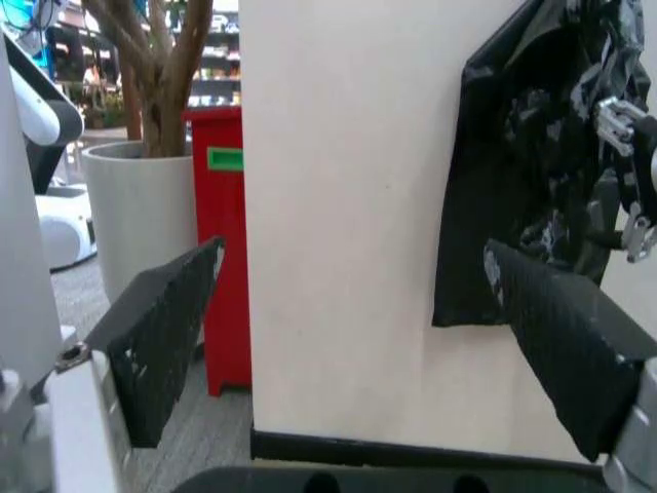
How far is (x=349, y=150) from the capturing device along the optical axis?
2.014ft

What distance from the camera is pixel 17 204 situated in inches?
31.29

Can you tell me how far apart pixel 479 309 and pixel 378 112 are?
32.2 cm

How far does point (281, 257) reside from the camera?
67.3cm

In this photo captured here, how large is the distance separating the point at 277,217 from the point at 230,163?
0.210m

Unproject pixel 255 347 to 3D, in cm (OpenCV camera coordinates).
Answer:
(-15.3, 16.3, 72.4)

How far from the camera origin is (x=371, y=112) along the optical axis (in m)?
0.595

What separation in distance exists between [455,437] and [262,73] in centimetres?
69.5

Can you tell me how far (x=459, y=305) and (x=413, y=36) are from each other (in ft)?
1.171

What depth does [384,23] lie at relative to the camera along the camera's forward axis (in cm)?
55.9

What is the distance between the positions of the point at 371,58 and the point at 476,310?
38.3 cm

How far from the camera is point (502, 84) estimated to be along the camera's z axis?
528mm

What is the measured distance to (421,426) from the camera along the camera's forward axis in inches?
28.95

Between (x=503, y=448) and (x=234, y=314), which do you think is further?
(x=234, y=314)

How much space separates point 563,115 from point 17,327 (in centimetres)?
117.7

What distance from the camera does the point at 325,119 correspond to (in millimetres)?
605

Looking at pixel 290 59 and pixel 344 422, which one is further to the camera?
pixel 344 422

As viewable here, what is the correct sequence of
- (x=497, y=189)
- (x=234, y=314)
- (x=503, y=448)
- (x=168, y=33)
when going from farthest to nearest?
(x=168, y=33) → (x=234, y=314) → (x=503, y=448) → (x=497, y=189)

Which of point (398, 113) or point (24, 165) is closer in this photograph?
point (398, 113)

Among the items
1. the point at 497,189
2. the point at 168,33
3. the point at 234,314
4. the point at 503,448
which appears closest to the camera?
the point at 497,189

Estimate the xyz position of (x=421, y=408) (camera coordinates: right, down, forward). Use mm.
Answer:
(211, 263, 724)

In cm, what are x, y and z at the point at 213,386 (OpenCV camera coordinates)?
(-31.0, 28.7, 91.7)

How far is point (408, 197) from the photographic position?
0.624 meters
